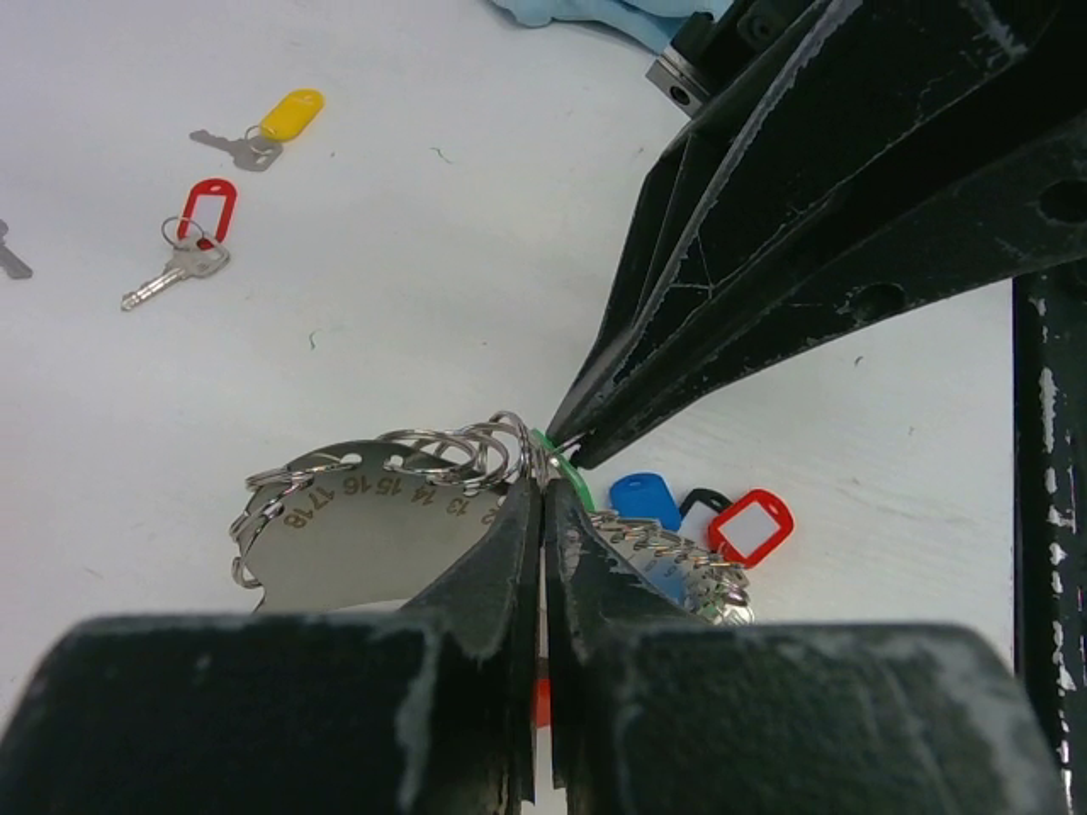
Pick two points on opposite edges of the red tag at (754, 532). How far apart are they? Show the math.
Physical span ≈ 2.2 cm
Endpoints: (731, 506), (771, 550)
Span in pixels = sqrt((771 - 731)^2 + (550 - 506)^2) = 59 px
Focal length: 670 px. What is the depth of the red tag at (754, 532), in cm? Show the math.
Depth = focal length * physical span / span in pixels = 670 * 2.2 / 59 = 25.0 cm
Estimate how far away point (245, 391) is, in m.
0.280
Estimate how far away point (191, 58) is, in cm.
39.6
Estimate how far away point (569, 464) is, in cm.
16.1
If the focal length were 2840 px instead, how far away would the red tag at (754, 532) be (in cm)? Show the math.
Depth = focal length * physical span / span in pixels = 2840 * 2.2 / 59 = 105.9 cm
